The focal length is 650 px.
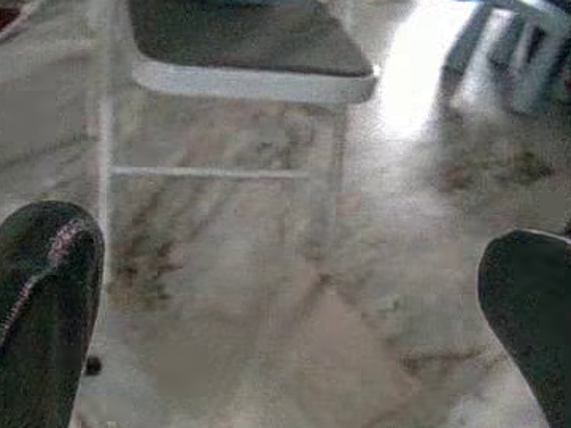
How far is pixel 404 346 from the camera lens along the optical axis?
1125 millimetres

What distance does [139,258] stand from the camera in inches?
45.17

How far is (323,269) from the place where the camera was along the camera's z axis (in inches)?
48.36

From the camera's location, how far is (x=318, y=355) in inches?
41.84

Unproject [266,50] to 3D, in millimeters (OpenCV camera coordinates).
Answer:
(-29, -235, 930)

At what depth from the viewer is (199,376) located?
3.253 feet

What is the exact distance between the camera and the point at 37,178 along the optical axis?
1.241 m

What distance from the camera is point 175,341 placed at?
1.031 meters

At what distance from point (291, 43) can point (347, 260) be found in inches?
18.52

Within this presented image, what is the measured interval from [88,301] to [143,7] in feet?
3.035

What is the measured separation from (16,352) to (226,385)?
3.132 ft

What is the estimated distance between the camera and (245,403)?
970mm

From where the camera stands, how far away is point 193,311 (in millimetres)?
1084

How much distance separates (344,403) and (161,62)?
0.574 m

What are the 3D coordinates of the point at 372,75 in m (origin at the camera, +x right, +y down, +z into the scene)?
(0.122, -0.195, 0.922)

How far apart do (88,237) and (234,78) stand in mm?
783

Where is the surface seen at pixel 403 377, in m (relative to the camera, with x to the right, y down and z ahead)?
(0.192, 0.270, 1.069)

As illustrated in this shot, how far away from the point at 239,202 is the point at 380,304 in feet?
1.163
